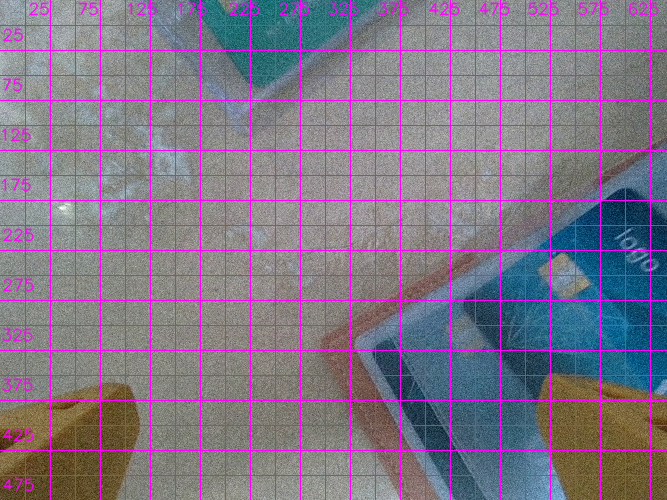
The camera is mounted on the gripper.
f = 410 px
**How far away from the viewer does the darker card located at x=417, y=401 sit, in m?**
0.121 metres

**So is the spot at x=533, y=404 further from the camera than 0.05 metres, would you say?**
Yep

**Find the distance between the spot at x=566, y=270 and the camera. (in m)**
0.117 metres

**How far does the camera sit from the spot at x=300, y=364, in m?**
0.138 metres

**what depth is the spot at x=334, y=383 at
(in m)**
0.135 metres

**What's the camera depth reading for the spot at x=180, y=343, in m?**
0.145 metres

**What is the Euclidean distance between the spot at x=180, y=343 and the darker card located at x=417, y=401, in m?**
0.084 metres

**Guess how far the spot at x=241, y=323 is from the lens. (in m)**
0.142 metres

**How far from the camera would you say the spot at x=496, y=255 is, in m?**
0.125 metres

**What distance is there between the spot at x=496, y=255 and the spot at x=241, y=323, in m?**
0.087 metres

